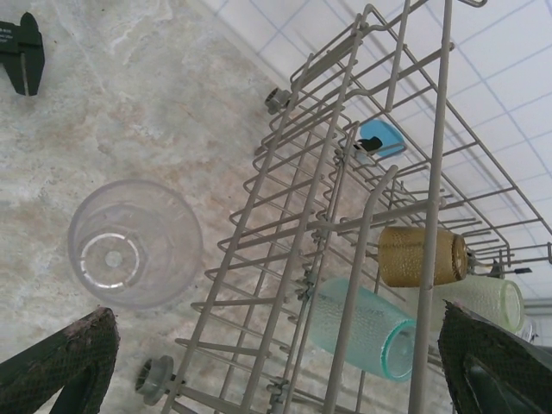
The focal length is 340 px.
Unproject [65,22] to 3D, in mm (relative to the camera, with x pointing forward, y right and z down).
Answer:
(311, -195, -173)

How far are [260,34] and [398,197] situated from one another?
341 millimetres

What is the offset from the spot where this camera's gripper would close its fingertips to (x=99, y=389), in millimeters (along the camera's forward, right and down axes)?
(-10, -46, 13)

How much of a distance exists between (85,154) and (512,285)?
47.5 centimetres

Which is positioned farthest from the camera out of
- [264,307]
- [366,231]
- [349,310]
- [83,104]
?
[264,307]

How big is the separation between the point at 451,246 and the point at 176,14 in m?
0.40

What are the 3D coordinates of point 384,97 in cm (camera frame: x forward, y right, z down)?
(48.9, 15.9, -16.2)

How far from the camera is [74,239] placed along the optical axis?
267 millimetres

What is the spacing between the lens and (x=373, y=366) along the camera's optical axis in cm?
28.1

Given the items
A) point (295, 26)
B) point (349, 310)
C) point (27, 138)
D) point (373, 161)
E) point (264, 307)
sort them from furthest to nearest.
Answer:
point (373, 161), point (295, 26), point (264, 307), point (27, 138), point (349, 310)

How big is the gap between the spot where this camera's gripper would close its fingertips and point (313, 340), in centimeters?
28.4

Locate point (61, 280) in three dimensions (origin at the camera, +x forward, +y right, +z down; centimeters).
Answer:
(25.7, -16.4, 5.5)

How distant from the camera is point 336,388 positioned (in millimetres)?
137

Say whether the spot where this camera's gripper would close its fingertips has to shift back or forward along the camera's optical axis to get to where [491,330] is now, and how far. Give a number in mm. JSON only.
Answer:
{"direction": "back", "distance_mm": 20}

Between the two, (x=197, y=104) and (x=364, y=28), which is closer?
(x=364, y=28)

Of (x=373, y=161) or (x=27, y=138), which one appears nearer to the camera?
(x=27, y=138)

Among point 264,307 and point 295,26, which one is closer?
point 264,307

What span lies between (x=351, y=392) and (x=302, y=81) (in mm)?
369

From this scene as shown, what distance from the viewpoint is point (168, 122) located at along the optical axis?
0.35 metres

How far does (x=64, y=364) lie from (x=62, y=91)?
0.971 feet

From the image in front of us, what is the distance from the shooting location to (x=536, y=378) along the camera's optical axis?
0.203 feet

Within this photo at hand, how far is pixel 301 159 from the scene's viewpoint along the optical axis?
16.34 inches

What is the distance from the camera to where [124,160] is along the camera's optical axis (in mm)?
311

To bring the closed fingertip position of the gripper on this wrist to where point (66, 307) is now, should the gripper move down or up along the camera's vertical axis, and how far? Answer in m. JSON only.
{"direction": "down", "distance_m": 0.042}

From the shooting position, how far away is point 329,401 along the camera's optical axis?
134mm

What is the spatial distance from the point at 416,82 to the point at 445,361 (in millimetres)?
443

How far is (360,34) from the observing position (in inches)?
11.96
